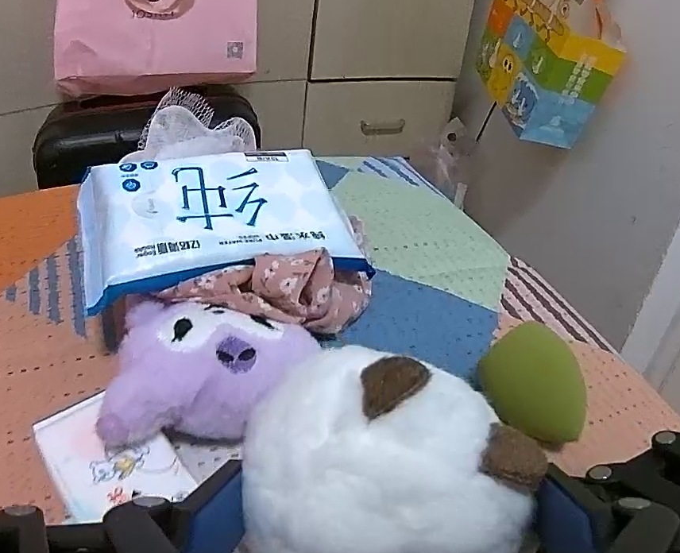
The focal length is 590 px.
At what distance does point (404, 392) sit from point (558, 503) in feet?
0.151

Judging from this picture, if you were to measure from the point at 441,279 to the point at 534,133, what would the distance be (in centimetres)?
63.7

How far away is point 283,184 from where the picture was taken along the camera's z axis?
0.911 ft

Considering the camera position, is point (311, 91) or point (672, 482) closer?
point (672, 482)

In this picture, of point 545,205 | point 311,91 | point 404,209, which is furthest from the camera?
point 311,91

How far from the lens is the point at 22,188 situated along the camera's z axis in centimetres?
98.2

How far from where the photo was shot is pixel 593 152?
0.871 m

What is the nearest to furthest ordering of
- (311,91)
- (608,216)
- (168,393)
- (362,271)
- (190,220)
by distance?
(168,393), (190,220), (362,271), (608,216), (311,91)

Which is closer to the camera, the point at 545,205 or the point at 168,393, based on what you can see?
the point at 168,393

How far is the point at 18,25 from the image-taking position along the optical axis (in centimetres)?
82.0

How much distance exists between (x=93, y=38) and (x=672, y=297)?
3.129 feet

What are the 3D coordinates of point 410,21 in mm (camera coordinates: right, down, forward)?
(132, -514, 1107)

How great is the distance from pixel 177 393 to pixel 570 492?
0.424 feet

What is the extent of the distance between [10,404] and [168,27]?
747mm

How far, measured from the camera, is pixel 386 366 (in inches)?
5.89

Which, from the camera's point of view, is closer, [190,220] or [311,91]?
[190,220]

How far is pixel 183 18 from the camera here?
821mm

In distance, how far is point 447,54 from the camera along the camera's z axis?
1.184 metres

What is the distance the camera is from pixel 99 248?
23.2cm

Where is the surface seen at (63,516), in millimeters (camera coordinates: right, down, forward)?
(-99, 81, 180)

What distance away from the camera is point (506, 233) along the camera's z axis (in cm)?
114.5

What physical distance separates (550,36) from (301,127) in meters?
0.537

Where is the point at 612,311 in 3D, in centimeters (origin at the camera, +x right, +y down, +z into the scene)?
(43.1, 4.9, 87.3)
